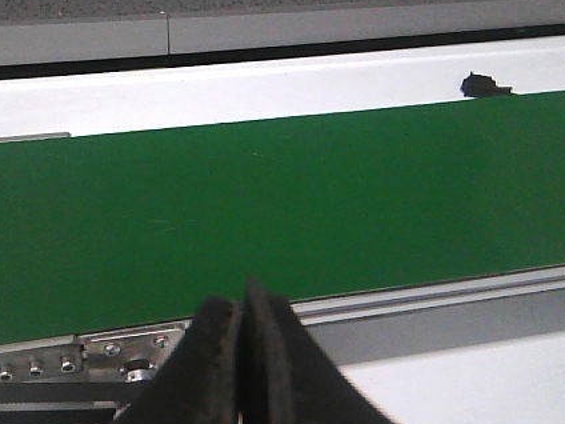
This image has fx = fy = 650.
(1) Next, the distance between the surface at (x=200, y=360) and the surface at (x=236, y=154).
Solution: about 12.9 inches
(2) how far between the surface at (x=0, y=174) and the surface at (x=469, y=36)
Solution: about 18.7 inches
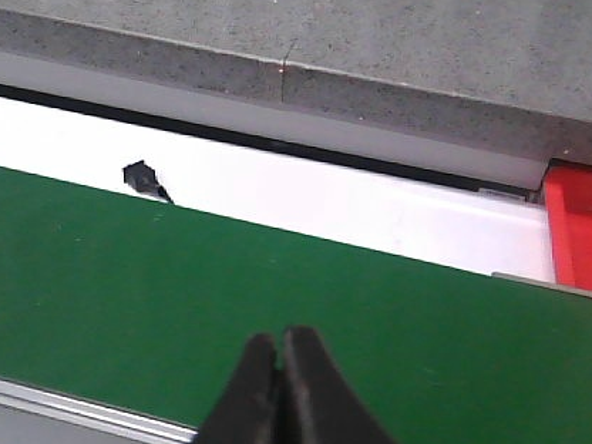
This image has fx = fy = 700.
(3) Next, the distance between the surface at (x=501, y=300) and the surface at (x=39, y=127).
Solution: about 16.6 inches
(4) how far between the surface at (x=427, y=7) and the surface at (x=345, y=265)
Solution: about 13.2 inches
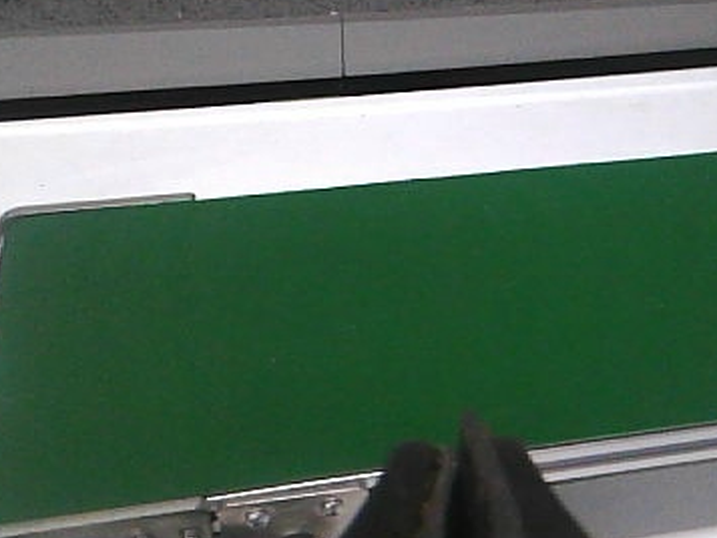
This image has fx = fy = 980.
(5) Next, the distance between the surface at (x=424, y=207) and the surface at (x=593, y=472).
Solution: about 5.4 inches
(6) how far between the surface at (x=513, y=484) and the surface at (x=61, y=165)
Solution: about 19.6 inches
